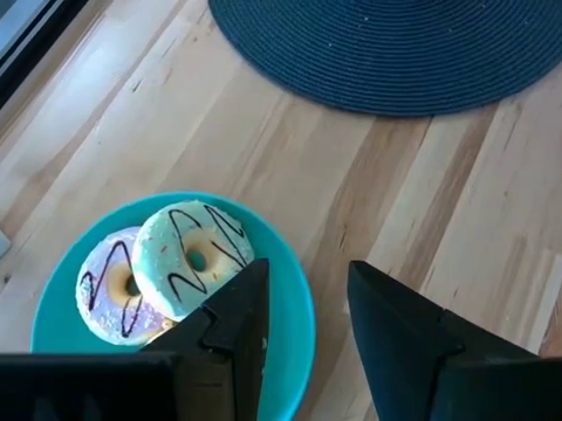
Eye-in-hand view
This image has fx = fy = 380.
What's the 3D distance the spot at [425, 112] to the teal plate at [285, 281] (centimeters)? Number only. 18.6
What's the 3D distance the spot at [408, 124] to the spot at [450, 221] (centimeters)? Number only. 8.9
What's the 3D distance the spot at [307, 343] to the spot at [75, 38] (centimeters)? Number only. 36.2
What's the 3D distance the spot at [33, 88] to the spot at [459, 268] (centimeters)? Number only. 40.9
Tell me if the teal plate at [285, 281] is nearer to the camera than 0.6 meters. yes
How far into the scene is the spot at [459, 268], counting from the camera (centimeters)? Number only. 28.2
